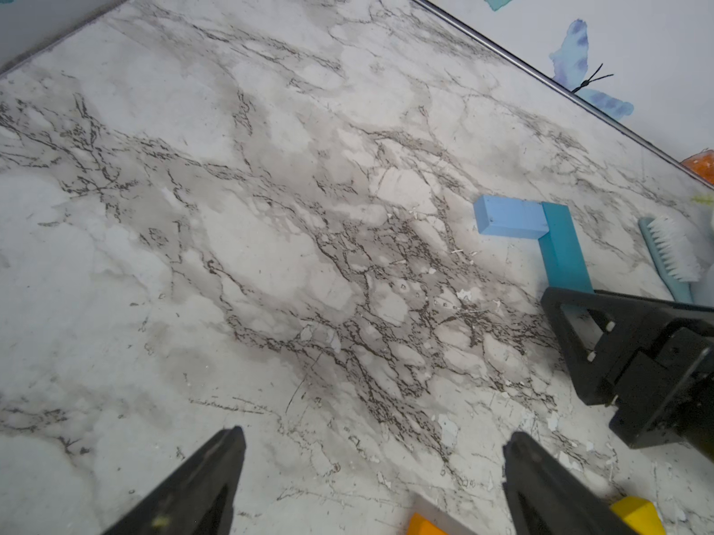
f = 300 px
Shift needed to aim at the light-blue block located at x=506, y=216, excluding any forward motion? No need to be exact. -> Right: 114 mm and up: 14 mm
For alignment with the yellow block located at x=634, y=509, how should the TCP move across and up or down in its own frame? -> Right: 165 mm and down: 120 mm
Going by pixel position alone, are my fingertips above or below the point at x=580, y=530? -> Above
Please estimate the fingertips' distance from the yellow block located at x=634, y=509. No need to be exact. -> Approximately 209 mm
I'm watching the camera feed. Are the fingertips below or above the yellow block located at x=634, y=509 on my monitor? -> Above
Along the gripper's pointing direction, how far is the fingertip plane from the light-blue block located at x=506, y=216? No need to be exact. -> Approximately 180 mm
